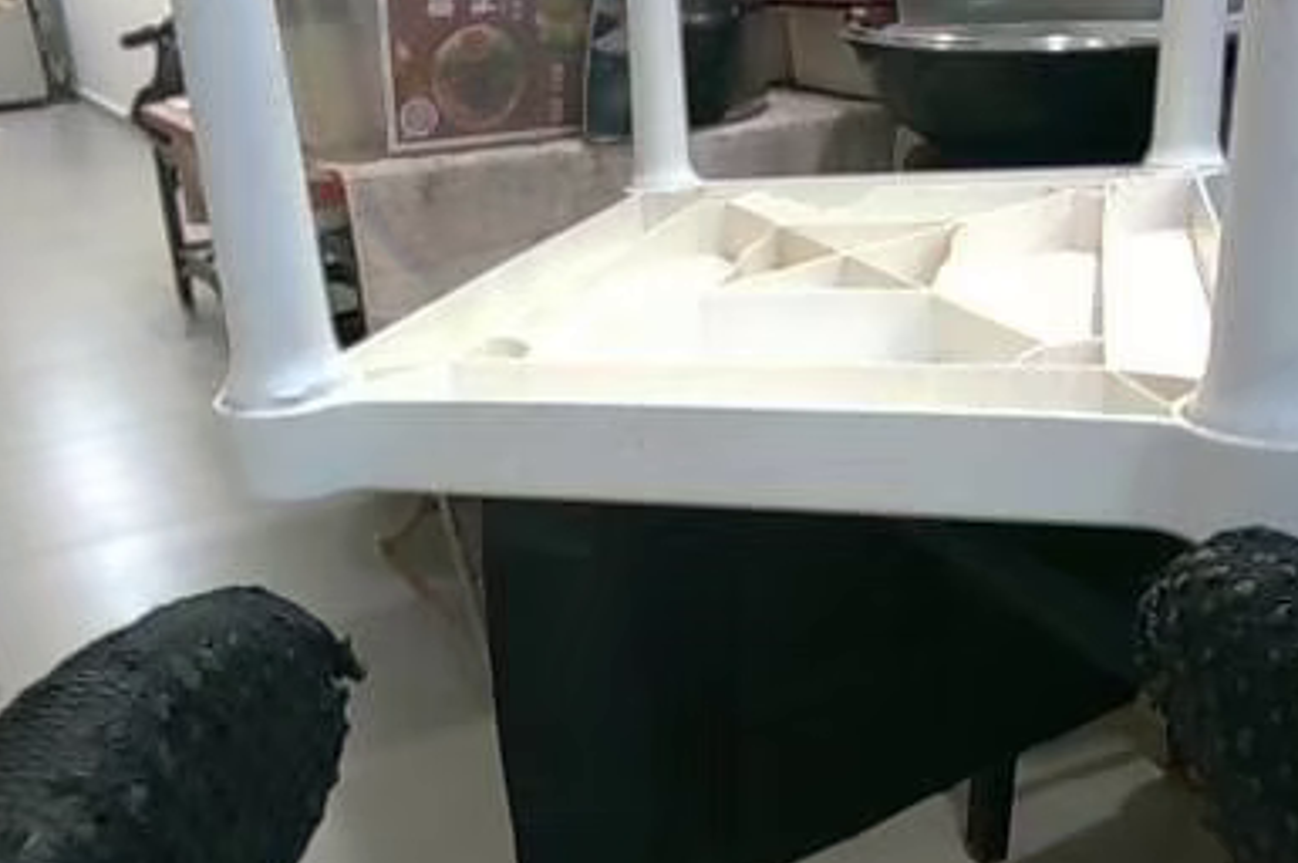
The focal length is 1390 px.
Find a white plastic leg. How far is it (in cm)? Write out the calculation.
Position in the image: (227, 106)
Endpoints: (182, 57), (278, 43)
Size in the image = √((278 - 182)² + (57 - 43)²) = 97 px
True size ≈ 3.3 cm
Depth = focal length · true size / size in the image = 1390 · 3.3 / 97 = 47.3 cm
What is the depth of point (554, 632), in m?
0.870
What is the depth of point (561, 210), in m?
1.286
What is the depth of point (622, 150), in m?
1.300
